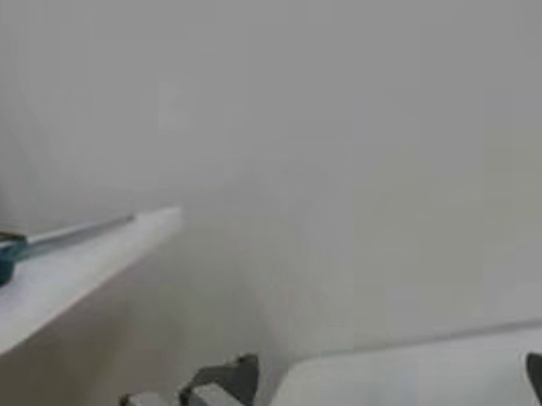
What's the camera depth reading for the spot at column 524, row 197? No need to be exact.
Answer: Roughly 669 mm from the viewpoint.
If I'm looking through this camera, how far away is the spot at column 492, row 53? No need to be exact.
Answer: Maybe 647 mm.
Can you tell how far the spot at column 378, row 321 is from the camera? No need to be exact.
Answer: Around 743 mm.
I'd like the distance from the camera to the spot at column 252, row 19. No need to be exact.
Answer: Looks like 707 mm.
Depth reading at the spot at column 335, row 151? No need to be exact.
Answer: Somewhere near 713 mm.
